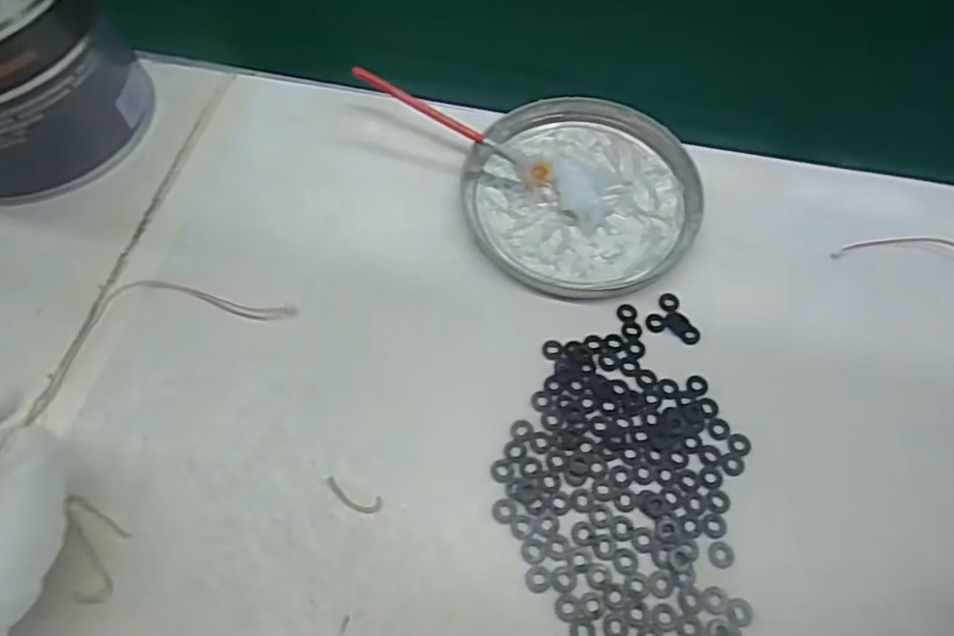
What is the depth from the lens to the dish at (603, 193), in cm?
35.3
